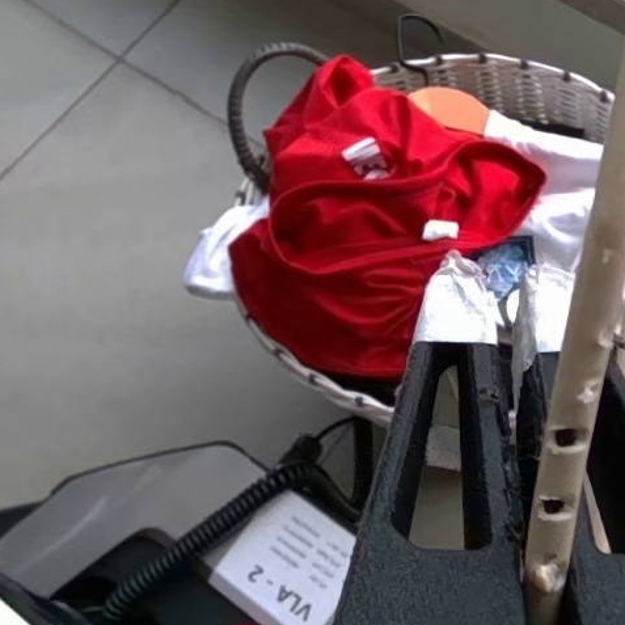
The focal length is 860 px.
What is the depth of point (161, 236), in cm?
110.2
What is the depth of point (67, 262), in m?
1.09
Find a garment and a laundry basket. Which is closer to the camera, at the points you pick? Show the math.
Garment: at (378, 173), depth ≈ 64.1 cm
Laundry basket: at (540, 94), depth ≈ 77.9 cm
Comparison: 64.1 < 77.9
Closer to the camera: garment
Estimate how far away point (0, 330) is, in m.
1.06
